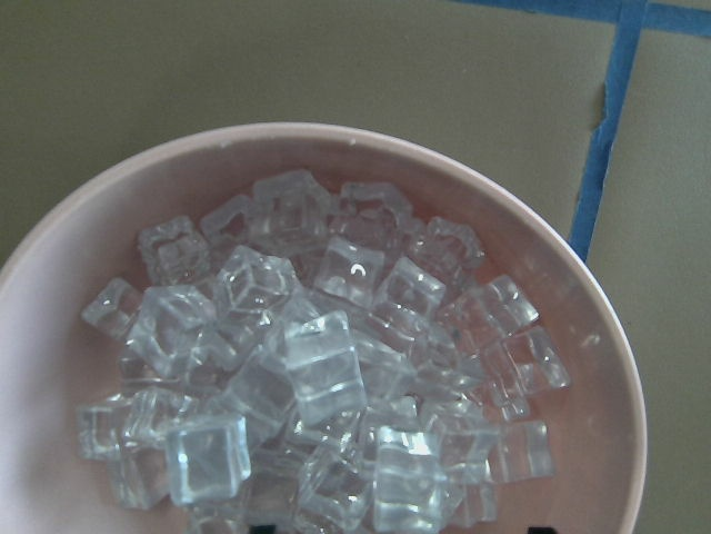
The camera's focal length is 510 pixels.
Q1. Quick one: depth of the ice located at (312,368)?
A1. 17.7 centimeters

Q2. What depth does the camera see the surface at (248,295) at?
A2. 18.2 centimeters

Q3. Camera-to-surface at (408,277) range?
A3. 18.3 centimeters

Q4. depth of the surface at (337,274)
A4. 18.1 centimeters

Q5. which one closer to camera, the surface at (239,267) or the surface at (560,260)?
A5. the surface at (560,260)

Q6. Compute the depth of the surface at (631,188) in camera coordinates.
A6. 22.4 centimeters

Q7. What distance is the surface at (271,292) from the camera at?
A7. 18.1 centimeters

